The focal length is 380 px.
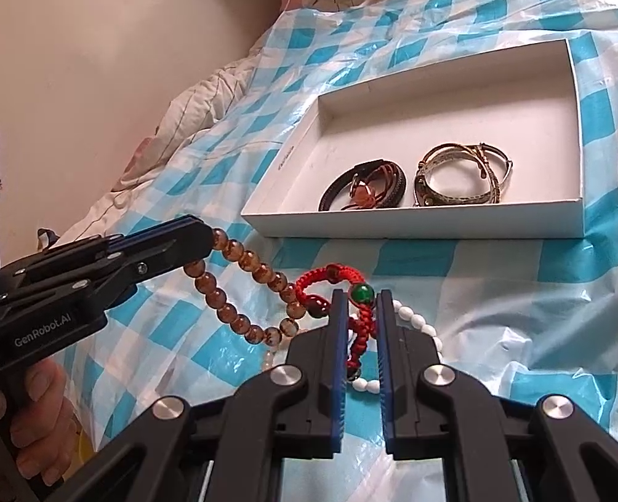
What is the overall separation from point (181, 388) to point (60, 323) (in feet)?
0.526

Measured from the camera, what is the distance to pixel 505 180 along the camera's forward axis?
0.758 feet

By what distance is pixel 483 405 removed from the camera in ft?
0.220

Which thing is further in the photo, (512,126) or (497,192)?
(512,126)

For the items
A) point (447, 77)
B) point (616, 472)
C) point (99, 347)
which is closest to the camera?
point (616, 472)

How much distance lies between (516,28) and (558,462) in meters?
0.482

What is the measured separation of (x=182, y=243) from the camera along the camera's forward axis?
0.566 feet

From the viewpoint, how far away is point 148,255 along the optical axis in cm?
15.9

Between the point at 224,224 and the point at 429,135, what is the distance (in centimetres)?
24.9

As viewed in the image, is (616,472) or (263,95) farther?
(263,95)

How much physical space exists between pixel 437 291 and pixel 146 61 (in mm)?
967

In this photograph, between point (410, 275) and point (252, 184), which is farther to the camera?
point (252, 184)

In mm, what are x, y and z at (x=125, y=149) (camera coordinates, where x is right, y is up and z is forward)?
(-467, 238, 848)

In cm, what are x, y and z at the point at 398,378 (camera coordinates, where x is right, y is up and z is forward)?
(1.9, -2.9, 8.1)

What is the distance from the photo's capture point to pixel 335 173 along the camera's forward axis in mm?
369

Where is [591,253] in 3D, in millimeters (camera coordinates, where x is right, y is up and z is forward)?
(154, -6, 166)

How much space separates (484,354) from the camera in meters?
0.180

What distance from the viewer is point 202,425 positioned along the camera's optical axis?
0.248 ft

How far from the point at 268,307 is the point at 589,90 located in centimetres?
31.9

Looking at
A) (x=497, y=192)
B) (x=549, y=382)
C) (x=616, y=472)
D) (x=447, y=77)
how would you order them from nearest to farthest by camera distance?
(x=616, y=472), (x=549, y=382), (x=497, y=192), (x=447, y=77)

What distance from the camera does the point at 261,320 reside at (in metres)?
0.302

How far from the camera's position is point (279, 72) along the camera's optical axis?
74.8cm

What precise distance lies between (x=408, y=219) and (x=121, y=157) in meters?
0.833
